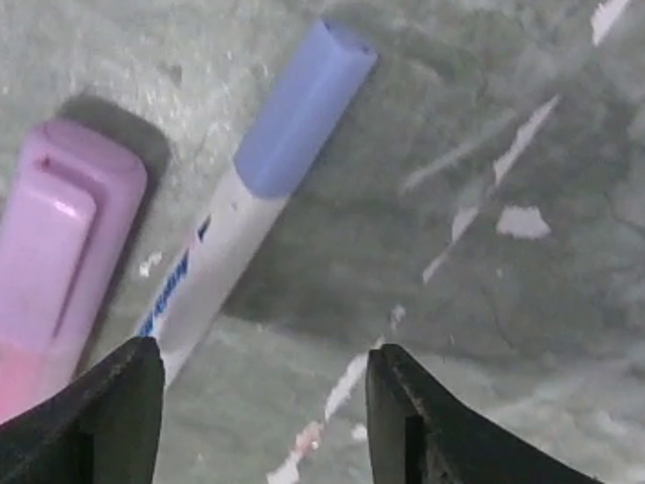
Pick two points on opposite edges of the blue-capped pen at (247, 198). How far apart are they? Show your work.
Actual size ≈ 1.2 cm
Edge pixels: (219, 182), (277, 217)
Apparent size = √((277 - 219)² + (217 - 182)²) = 68 px
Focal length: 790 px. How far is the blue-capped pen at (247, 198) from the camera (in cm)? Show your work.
Distance = focal length × actual size / apparent size = 790 × 1.2 / 68 = 13.9 cm
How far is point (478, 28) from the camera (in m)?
0.129
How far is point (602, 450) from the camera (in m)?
0.164
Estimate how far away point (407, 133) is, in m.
0.140
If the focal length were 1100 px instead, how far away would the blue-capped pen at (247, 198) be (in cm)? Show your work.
Distance = focal length × actual size / apparent size = 1100 × 1.2 / 68 = 19.4 cm
